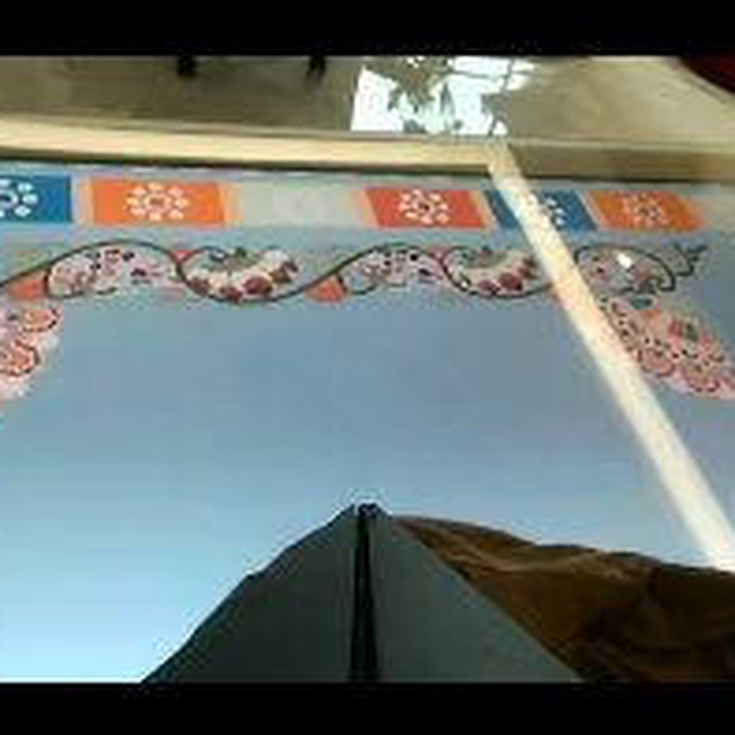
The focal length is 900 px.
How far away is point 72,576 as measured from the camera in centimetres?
58.7

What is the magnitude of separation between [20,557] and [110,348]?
210mm

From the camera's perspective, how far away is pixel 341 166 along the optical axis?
101.2 centimetres

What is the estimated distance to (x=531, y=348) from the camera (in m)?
0.828

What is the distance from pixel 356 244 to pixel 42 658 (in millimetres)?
509

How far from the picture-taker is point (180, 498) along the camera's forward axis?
64.6 cm

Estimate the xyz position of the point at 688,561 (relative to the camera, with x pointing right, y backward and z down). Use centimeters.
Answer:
(24.0, -67.7, 14.5)

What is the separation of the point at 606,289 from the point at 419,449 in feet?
1.025

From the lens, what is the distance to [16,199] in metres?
0.869

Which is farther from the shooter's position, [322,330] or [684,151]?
[684,151]

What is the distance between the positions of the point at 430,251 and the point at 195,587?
453 mm

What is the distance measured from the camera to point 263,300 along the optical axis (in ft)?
2.686

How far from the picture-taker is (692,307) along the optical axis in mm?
913

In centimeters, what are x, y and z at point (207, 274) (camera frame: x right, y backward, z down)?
(-15.0, -83.5, -8.7)

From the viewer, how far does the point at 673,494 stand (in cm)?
72.5

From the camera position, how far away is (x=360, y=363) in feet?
2.552

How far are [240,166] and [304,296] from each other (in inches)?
9.12

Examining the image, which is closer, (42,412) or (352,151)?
(42,412)

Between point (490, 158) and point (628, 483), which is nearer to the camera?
point (628, 483)

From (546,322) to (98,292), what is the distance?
0.415m

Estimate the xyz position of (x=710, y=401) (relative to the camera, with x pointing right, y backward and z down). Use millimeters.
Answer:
(307, -813, 30)
